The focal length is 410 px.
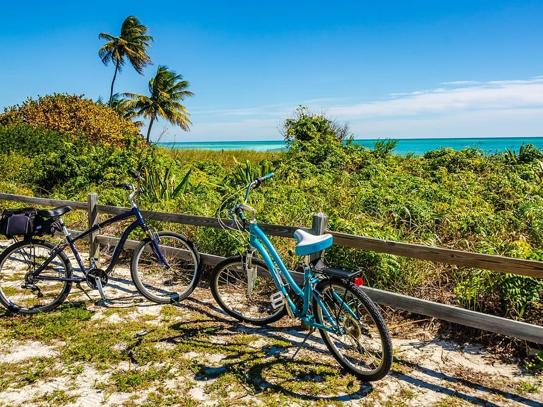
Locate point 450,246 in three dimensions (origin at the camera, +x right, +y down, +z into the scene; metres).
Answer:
(2.29, 0.55, 5.27)

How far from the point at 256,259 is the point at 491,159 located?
9295 millimetres

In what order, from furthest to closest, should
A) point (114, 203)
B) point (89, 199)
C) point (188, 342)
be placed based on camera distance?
point (114, 203)
point (89, 199)
point (188, 342)

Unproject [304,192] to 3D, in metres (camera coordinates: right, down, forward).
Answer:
(0.54, -0.18, 6.79)

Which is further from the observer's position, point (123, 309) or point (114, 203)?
point (114, 203)

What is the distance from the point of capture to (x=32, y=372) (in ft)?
10.7

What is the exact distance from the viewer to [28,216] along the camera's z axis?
164 inches

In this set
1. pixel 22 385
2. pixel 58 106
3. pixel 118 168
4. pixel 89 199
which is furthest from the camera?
pixel 58 106

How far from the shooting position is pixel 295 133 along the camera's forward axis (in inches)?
573

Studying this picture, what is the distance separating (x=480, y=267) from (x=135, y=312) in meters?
3.49

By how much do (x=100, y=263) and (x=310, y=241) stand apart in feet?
13.7

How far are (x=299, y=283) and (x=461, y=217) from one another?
2519 mm

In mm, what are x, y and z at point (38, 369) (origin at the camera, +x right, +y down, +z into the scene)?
(-1929, 1377, 3293)

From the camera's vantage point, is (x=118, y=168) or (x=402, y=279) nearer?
(x=402, y=279)

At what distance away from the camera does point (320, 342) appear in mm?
3982

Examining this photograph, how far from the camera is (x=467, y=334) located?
13.2 ft

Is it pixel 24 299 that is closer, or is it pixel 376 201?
pixel 24 299

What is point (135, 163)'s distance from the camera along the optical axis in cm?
1072

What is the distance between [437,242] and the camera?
17.6 ft

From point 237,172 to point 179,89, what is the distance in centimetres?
2880

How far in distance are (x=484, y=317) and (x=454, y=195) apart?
3.59 meters

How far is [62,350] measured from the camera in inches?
142

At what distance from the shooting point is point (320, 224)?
3980 millimetres
